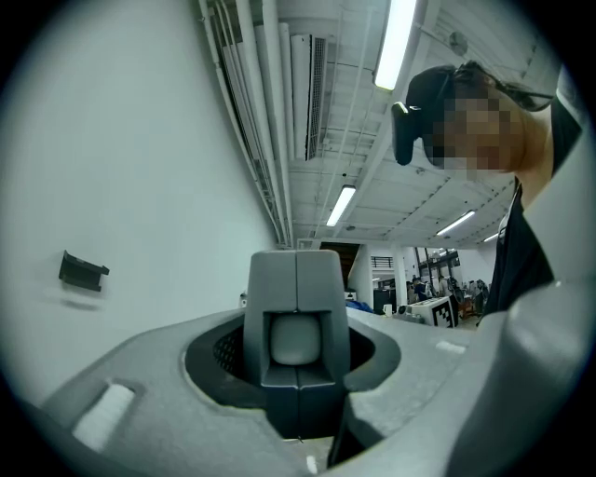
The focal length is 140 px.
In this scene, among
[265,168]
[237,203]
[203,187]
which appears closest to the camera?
[203,187]

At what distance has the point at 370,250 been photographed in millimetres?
3755

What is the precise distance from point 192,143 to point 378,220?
3.638 meters

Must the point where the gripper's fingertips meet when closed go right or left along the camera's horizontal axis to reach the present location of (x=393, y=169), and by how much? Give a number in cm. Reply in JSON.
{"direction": "right", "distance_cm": 150.9}

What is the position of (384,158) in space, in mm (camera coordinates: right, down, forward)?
(1278, -1102, 1625)

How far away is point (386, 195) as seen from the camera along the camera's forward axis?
7.504 feet

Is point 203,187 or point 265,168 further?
point 265,168

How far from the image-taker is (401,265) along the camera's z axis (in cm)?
339.9

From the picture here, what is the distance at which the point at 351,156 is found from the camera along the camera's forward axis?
1704mm

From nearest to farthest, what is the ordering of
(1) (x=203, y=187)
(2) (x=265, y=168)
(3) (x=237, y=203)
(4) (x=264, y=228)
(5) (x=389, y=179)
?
(1) (x=203, y=187)
(3) (x=237, y=203)
(2) (x=265, y=168)
(5) (x=389, y=179)
(4) (x=264, y=228)

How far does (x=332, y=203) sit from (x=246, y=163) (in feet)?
5.801

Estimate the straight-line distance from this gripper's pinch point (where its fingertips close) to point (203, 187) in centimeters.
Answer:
116.7

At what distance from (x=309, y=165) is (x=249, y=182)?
90.9 cm

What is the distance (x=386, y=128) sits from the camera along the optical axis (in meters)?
1.144

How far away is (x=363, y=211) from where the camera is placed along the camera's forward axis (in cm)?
284.5

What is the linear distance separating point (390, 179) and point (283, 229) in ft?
7.679

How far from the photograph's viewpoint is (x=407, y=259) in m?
4.218

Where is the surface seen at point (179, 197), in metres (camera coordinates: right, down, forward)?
(-0.707, -0.249, 0.716)

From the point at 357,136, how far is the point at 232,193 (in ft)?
5.345

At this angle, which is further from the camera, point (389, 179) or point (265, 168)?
point (389, 179)

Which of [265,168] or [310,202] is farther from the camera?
[310,202]

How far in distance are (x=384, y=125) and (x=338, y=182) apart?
110.5cm

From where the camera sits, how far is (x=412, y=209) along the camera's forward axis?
2.514m

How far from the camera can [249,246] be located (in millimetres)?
1969

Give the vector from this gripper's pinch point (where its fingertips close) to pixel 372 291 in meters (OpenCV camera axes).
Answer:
(2.176, 1.431, 3.301)

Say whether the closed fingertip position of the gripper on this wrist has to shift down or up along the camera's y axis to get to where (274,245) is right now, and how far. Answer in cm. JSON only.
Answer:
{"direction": "down", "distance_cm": 16.9}

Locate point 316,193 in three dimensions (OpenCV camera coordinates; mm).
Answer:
(420, -802, 2490)
